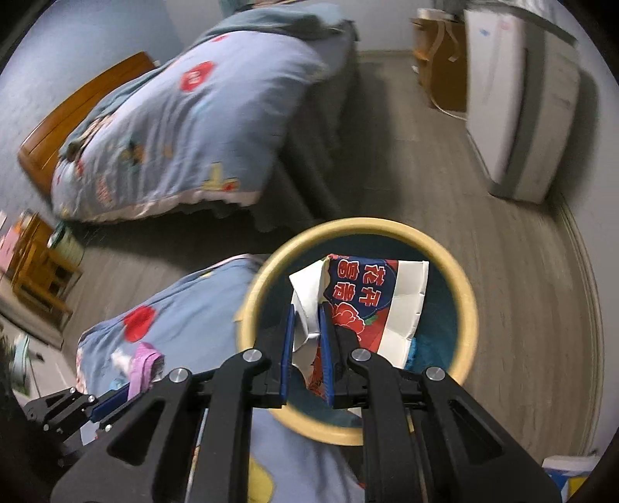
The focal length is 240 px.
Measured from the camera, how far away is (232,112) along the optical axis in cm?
25.8

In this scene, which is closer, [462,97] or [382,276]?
[382,276]

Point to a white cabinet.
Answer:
(514, 101)

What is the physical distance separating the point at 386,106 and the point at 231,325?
123.8 centimetres

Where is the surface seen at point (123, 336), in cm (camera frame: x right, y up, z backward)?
(-33.7, -15.3, -32.2)

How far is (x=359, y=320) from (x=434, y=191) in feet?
2.160

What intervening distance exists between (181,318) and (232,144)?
0.851 feet

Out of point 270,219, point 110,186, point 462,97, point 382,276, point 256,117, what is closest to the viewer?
point 382,276

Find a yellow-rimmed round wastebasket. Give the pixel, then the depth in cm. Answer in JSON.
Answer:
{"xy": [462, 286], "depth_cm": 21.3}

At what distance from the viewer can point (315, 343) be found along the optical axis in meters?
0.112

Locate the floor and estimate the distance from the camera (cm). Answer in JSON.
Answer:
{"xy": [503, 271], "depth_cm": 44.0}

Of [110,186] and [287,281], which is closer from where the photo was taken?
[287,281]

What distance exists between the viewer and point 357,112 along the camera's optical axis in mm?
1030

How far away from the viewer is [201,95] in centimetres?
28.9

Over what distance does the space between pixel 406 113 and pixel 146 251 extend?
1.339m

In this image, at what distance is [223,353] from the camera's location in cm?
27.1

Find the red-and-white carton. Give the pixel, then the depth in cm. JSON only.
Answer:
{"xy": [371, 306], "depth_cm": 12.3}

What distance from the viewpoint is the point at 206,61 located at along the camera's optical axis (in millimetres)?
313

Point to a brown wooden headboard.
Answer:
[81,116]

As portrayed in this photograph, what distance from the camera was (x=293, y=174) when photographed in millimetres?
441

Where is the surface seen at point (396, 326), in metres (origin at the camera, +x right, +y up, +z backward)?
(0.050, -0.040, -0.120)

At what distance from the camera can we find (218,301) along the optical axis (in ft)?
1.036
